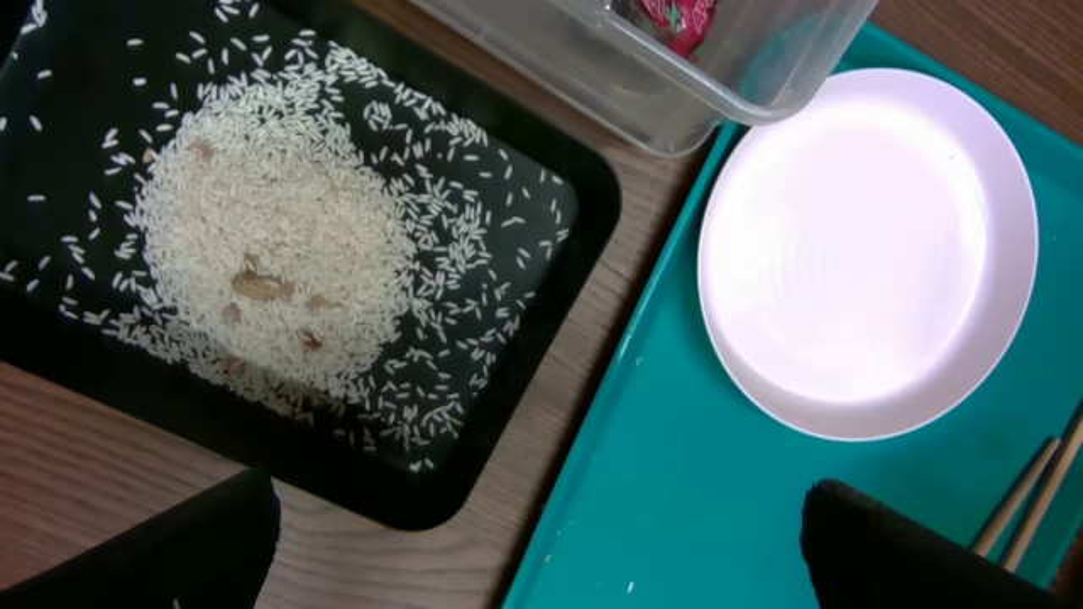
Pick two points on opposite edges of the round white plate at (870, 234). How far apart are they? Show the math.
Real size ≈ 18.6 cm
Opposite edges: (719, 356), (1019, 158)
Apparent size = √((1019 − 719)² + (356 − 158)²) = 359 px
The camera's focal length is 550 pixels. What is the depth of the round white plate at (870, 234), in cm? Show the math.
Depth = focal length × real size / apparent size = 550 × 18.6 / 359 = 28.5 cm
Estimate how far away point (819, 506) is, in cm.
9.0
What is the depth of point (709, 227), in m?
0.27
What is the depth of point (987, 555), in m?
0.33
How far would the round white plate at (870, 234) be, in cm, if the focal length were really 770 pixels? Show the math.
Depth = focal length × real size / apparent size = 770 × 18.6 / 359 = 39.9 cm
